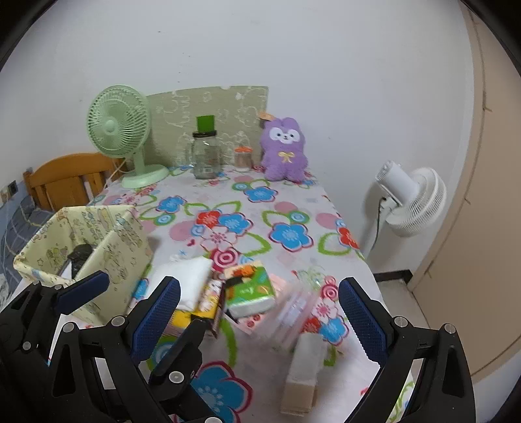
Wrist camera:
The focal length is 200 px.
estimated width of the purple plush rabbit ... 11.7 centimetres.
the purple plush rabbit distance from viewpoint ... 54.4 centimetres.
distance the green desk fan @ (118, 118) to the white fan @ (416, 198) ... 92.5 centimetres.
